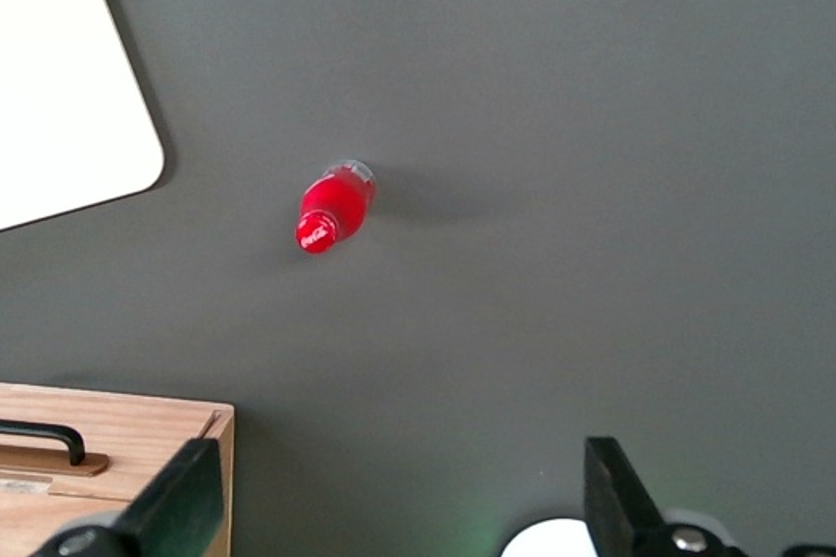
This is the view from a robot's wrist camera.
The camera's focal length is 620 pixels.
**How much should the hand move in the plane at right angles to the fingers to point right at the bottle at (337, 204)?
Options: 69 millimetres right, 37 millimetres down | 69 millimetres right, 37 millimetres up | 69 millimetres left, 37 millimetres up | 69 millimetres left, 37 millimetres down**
69 millimetres left, 37 millimetres up

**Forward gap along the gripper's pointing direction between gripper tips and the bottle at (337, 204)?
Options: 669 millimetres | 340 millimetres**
340 millimetres

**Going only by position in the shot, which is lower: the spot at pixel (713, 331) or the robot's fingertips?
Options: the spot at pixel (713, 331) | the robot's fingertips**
the robot's fingertips

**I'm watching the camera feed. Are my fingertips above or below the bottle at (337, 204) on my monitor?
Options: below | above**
below

